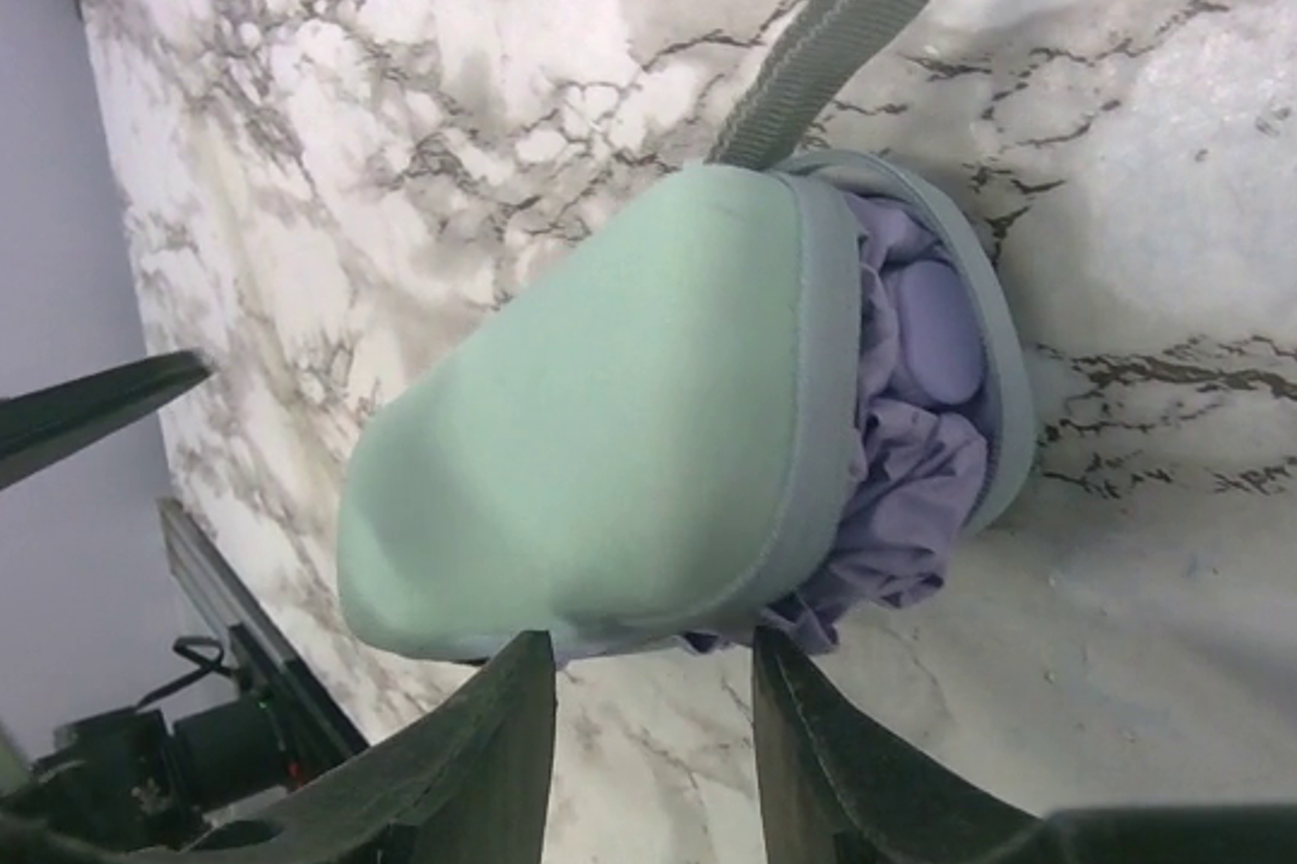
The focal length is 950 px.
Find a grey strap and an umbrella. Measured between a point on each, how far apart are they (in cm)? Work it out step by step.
Grey strap: at (816, 51), depth ≈ 13.2 cm
Umbrella: at (913, 403), depth ≈ 13.1 cm
Offset in the image plane ≈ 5.1 cm
Depth offset = 13.2 - 13.1 = 0.1 cm
Distance = √(offset in the image plane² + depth offset²) = √(5.1² + 0.1²) = 5.1 cm
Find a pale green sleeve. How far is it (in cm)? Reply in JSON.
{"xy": [614, 448], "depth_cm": 12.5}
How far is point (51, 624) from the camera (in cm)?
77.9
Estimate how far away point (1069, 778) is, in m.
0.17
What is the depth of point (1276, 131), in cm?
12.2
